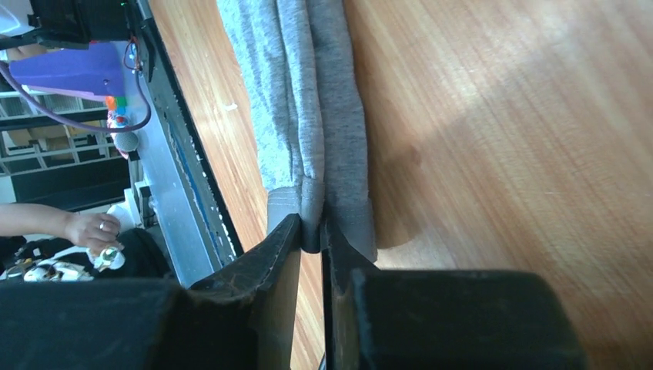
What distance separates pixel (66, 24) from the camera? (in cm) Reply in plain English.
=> The z-distance from the camera to pixel (66, 24) is 43.8 centimetres.
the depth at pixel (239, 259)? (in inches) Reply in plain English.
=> The depth of pixel (239, 259) is 3.7 inches.
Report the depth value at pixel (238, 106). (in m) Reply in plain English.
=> Pixel (238, 106) appears at a camera distance of 0.273 metres.
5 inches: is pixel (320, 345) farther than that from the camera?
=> Yes
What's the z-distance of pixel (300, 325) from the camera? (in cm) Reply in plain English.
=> Measured from the camera, pixel (300, 325) is 27.5 centimetres away.
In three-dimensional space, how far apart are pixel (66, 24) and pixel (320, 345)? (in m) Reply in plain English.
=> The distance from pixel (66, 24) to pixel (320, 345) is 0.514 metres.
